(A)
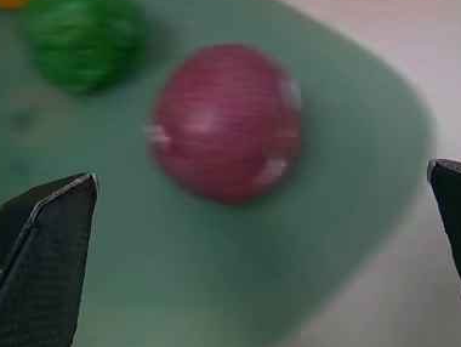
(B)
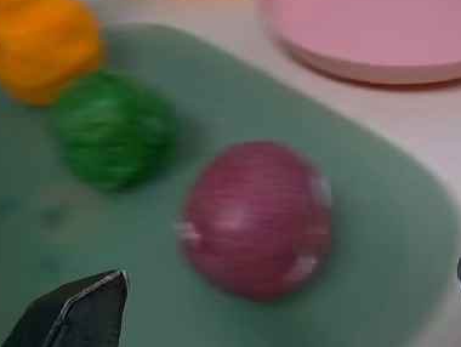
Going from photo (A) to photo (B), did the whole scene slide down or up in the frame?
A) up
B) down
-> B
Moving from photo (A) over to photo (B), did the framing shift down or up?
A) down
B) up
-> B
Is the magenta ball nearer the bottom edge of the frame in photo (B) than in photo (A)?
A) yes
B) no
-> A
